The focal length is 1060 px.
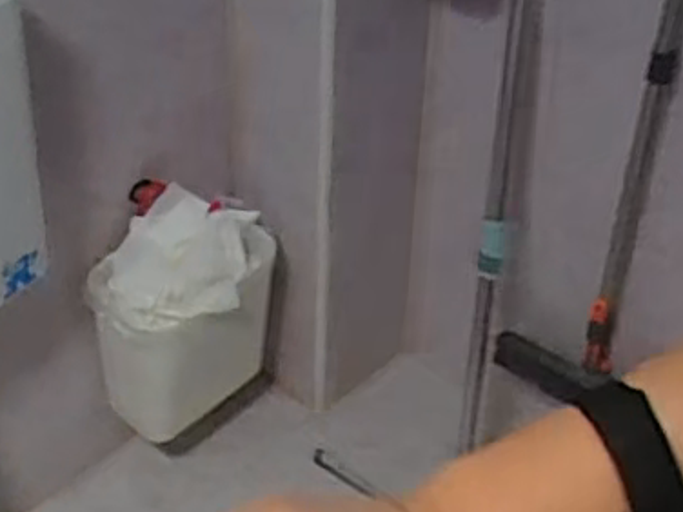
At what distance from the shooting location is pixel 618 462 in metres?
0.413

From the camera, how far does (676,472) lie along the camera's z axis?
416mm

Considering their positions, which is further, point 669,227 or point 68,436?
point 68,436

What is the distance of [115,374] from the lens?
1.484 m

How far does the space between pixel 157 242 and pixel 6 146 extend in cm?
38.2

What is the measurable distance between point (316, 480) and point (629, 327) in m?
0.583

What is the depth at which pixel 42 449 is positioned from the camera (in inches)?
58.94

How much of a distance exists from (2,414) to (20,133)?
0.429 metres

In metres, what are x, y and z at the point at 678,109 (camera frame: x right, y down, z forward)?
(0.372, -0.163, 1.217)

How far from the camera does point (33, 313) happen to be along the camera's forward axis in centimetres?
133.7

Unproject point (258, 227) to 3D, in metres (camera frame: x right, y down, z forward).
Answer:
(-0.127, -0.043, 1.607)

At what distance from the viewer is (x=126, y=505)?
1.587 m

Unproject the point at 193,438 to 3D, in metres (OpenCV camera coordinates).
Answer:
(-0.235, 0.289, 1.668)

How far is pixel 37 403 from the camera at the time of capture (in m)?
1.444

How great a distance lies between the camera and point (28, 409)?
144.0 centimetres

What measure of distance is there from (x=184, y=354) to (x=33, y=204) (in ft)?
1.186

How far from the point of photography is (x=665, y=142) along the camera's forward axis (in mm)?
1250

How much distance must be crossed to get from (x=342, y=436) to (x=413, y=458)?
0.124 meters

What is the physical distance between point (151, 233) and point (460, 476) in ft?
3.790

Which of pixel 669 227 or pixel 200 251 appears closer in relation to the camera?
pixel 669 227
